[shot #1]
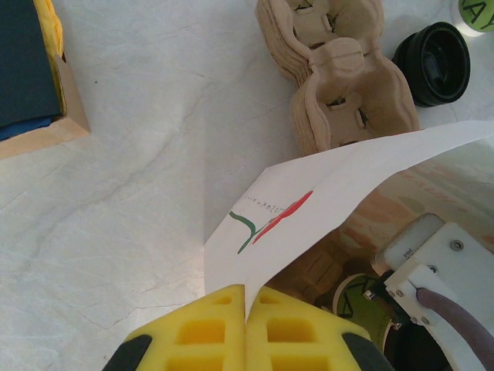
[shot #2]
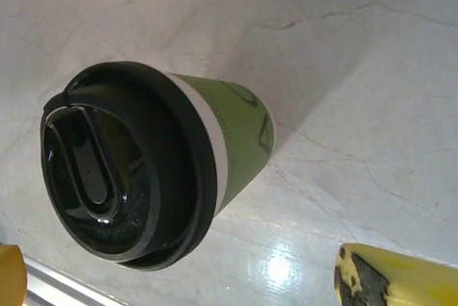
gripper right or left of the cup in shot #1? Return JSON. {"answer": "left"}
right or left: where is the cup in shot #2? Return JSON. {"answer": "left"}
